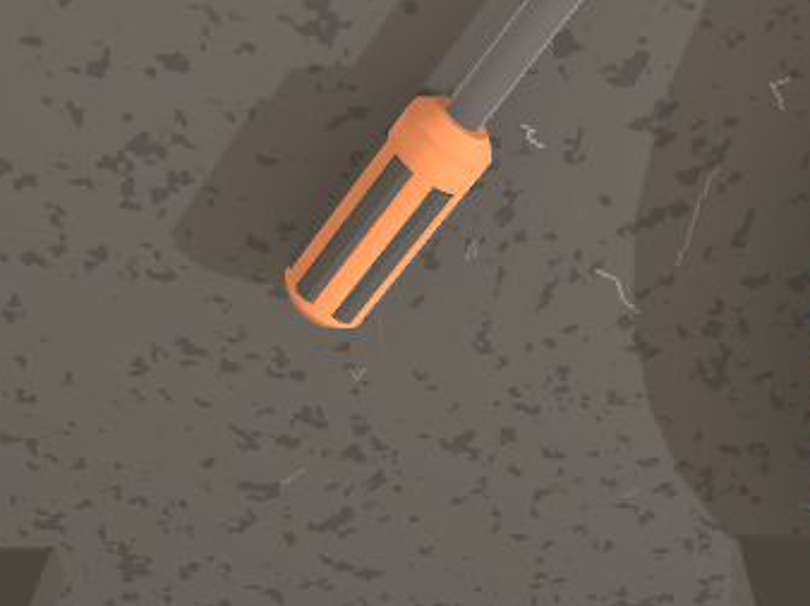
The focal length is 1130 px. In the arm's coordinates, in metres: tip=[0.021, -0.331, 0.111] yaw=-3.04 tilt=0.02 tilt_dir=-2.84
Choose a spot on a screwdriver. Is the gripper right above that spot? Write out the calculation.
Screwdriver: at (451, 132)
Spot straight below the gripper: (413, 24)
Offset right in the image ~ 0.007 m
Offset up in the image ~ -0.013 m
Image right, in the arm's axes = (cos(yaw), sin(yaw)) = (cos(-3.04), sin(-3.04)) = (-0.995, -0.101)
Image up, in the arm's axes = (-sin(yaw), cos(yaw)) = (0.101, -0.995)
Move = offset right * image right + offset up * image up = 0.007 * (-0.995, -0.101) + (-0.013) * (0.101, -0.995) = (-0.008, 0.012) m
Target = tip + move = (0.021, -0.331) + (-0.008, 0.012) = (0.013, -0.319) m
Distance to move = sqrt((-0.008)**2 + 0.012**2) = 0.014 m
Lined up (within 0.02 m)? 0.014 < 0.02, so yes
